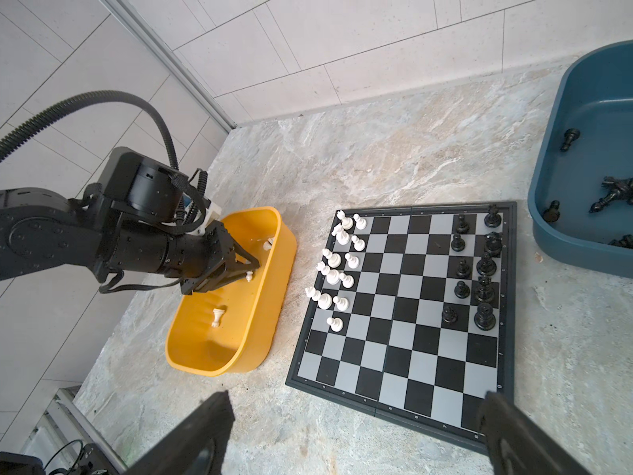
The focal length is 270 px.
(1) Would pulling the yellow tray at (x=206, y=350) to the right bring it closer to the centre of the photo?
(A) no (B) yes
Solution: B
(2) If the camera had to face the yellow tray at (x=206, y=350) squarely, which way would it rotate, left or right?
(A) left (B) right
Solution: A
